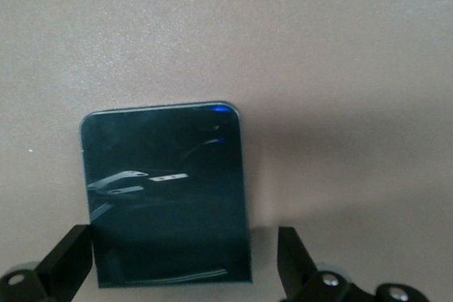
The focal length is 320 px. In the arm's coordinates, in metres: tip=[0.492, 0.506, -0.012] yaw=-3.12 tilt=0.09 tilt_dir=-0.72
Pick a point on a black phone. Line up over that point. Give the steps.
Black phone: pixel (167, 192)
Going straight down, the gripper lands at: (188, 234)
Gap right in the image ≈ -0.006 m
Gap up in the image ≈ 0.028 m
Image right, in the arm's axes = (cos(yaw), sin(yaw)) = (cos(-3.12), sin(-3.12)) = (-1.000, -0.022)
Image up, in the arm's axes = (-sin(yaw), cos(yaw)) = (0.022, -1.000)
Move = gap right × image right + gap up × image up = -0.006 × (-1.000, -0.022) + 0.028 × (0.022, -1.000) = (0.007, -0.028) m
Goal = tip + move = (0.492, 0.506) + (0.007, -0.028) = (0.499, 0.478) m
Distance to move = √(0.007² + (-0.028)²) = 0.029 m
Lined up already (within 0.02 m)? 0.029 ≥ 0.02, so no
